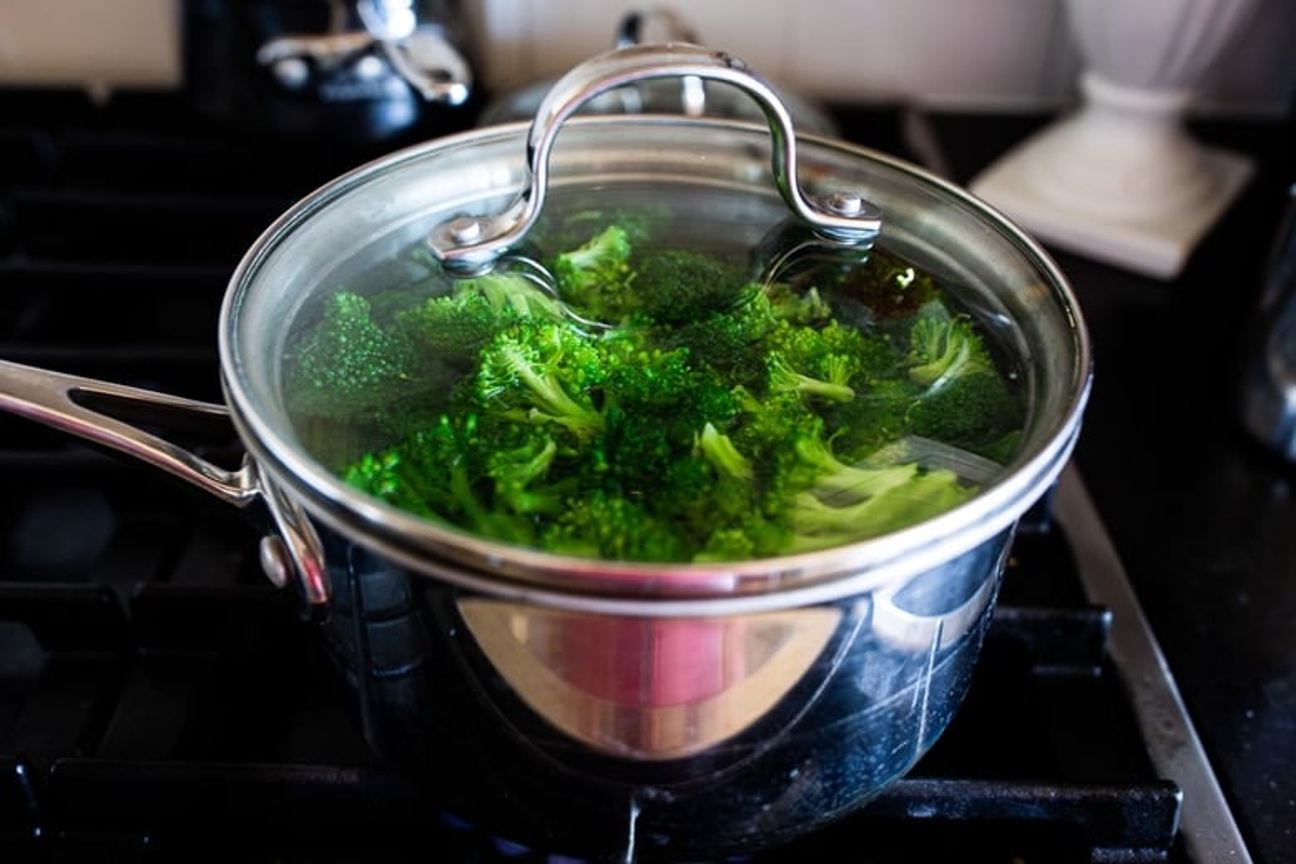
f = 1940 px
the pot rim at (650, 580) to the cast iron grate bar at (407, 816) dist = 14 cm
longest side of the cast iron grate bar at (407, 816) = 29 cm
the pot rim max extent = 18 cm
depth at the cast iron grate bar at (407, 816) = 51 cm
